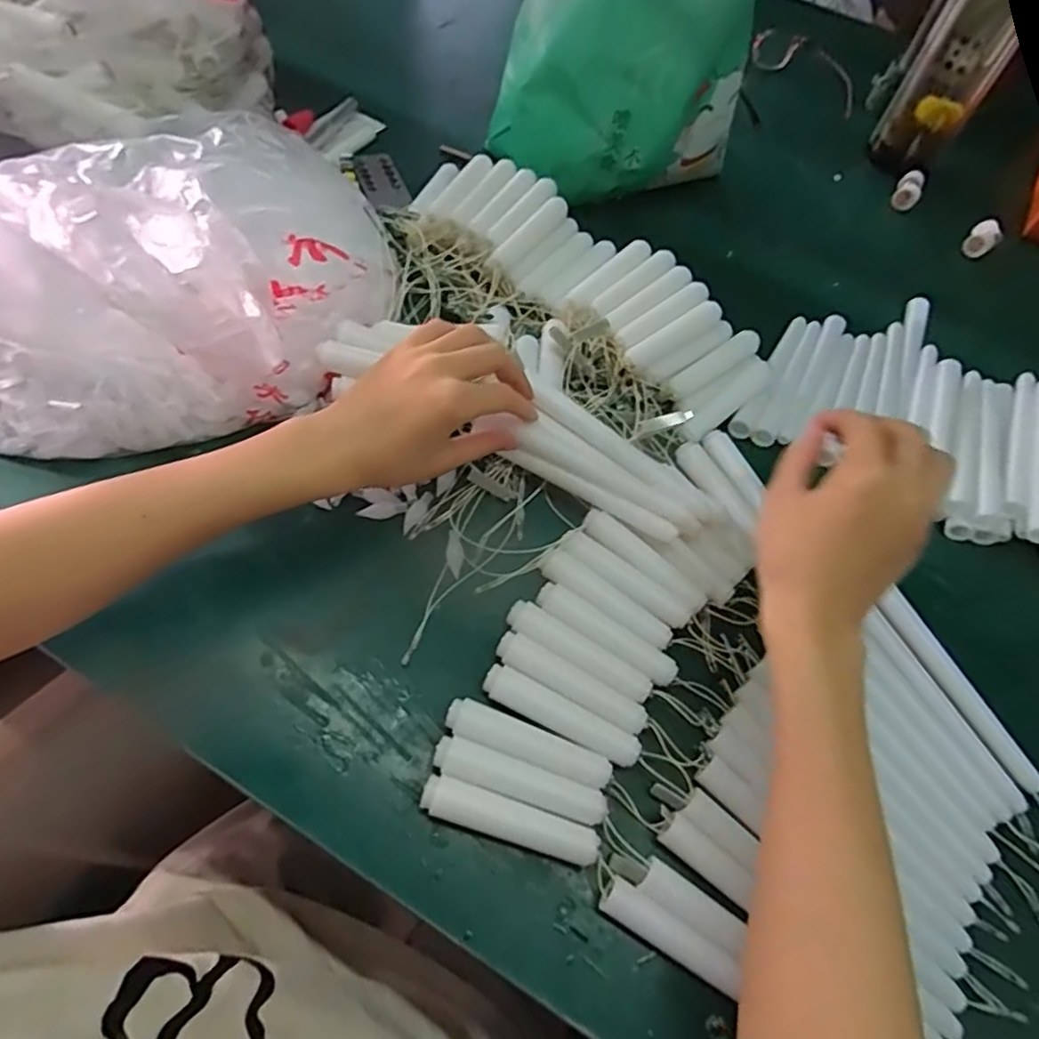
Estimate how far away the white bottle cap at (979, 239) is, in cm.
62.9
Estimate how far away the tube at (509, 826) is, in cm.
31.8
